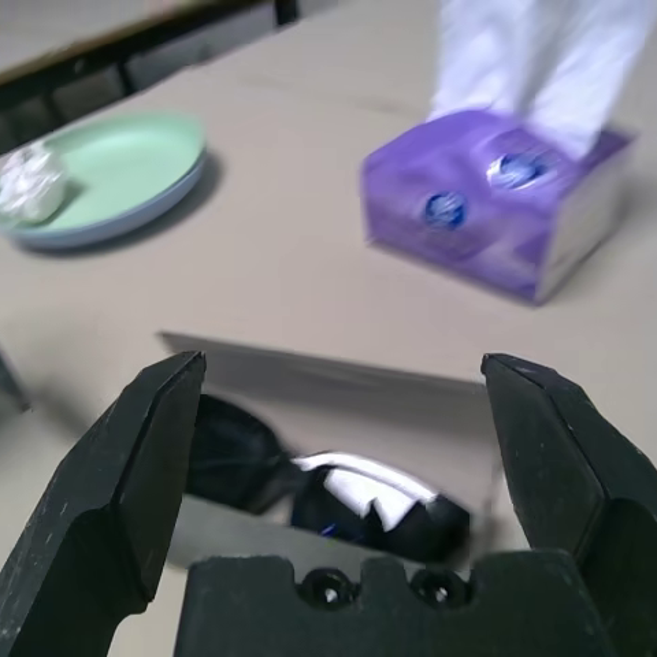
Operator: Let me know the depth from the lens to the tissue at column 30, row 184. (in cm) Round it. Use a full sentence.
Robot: In this image, the depth of the tissue at column 30, row 184 is roughly 43 centimeters.
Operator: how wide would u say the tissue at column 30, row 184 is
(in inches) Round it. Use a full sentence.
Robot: From the image, the width of the tissue at column 30, row 184 is estimated at 2 inches.
